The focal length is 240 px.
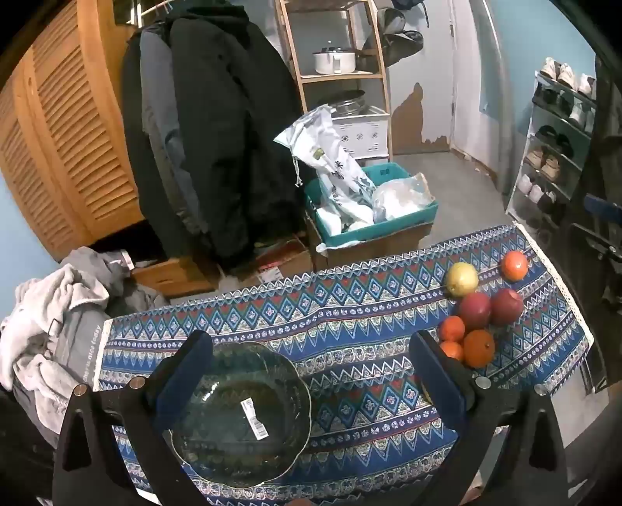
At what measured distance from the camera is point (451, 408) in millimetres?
61

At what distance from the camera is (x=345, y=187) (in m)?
0.602

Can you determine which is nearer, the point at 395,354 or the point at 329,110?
the point at 395,354

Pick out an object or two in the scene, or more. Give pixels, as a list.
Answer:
- empty glass bowl (241, 417)

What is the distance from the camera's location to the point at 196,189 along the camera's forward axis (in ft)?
1.660

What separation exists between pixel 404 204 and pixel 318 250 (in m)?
0.279

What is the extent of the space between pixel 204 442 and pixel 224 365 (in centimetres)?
14.9

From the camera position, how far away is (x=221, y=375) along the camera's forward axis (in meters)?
0.365

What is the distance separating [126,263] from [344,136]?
0.966 m

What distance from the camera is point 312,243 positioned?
2.505 feet

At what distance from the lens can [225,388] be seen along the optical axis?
0.355m

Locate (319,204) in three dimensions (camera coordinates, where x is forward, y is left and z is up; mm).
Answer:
(711, -32, 176)

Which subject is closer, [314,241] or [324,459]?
[324,459]

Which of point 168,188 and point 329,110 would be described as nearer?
point 168,188

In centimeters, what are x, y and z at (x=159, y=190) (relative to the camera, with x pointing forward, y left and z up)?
(51.4, 39.3, 18.9)

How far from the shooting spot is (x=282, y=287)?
46.0cm

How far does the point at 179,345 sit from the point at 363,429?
0.378m

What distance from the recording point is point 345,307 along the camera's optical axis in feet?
1.330
